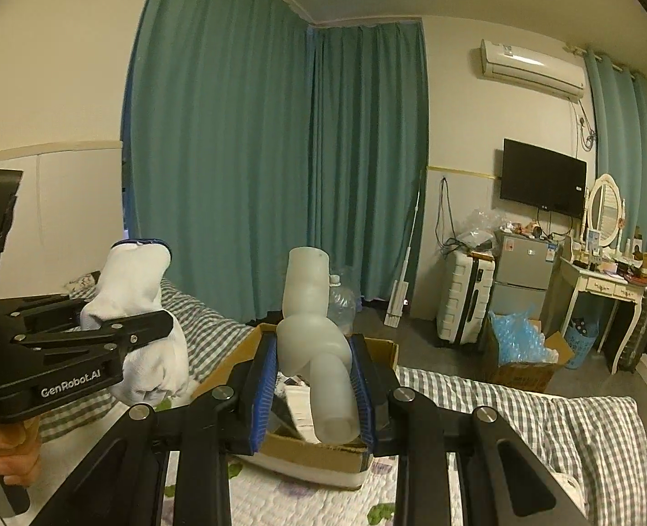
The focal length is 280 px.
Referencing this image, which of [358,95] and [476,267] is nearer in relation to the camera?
[476,267]

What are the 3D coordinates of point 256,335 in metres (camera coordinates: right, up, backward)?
(-0.104, -0.113, -0.418)

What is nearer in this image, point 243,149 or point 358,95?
point 243,149

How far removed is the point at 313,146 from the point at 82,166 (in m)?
1.74

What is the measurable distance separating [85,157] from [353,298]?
1.51 m

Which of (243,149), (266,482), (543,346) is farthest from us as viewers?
(243,149)

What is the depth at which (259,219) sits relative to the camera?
168.2 centimetres

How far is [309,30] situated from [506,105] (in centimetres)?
167.2

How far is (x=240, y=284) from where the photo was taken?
1.61 metres

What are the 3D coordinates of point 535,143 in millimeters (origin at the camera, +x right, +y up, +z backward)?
(1516, 853, -1434)

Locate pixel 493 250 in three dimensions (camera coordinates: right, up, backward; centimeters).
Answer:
(101.9, 7.5, -146.4)

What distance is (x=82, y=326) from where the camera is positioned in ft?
0.38

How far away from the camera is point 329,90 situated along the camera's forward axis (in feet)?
6.51

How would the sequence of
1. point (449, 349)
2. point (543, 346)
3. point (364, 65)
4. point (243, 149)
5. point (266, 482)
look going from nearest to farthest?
point (266, 482)
point (543, 346)
point (243, 149)
point (449, 349)
point (364, 65)

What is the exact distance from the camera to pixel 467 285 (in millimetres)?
1509

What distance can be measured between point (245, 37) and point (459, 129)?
1.54 metres

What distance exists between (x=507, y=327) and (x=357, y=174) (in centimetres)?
150.3

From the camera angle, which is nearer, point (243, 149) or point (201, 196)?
point (201, 196)

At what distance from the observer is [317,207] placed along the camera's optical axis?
2216 mm

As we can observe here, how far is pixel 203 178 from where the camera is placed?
3.957 ft

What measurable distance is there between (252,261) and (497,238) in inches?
59.99

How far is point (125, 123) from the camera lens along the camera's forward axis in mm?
718

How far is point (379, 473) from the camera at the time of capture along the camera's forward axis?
11.08 inches
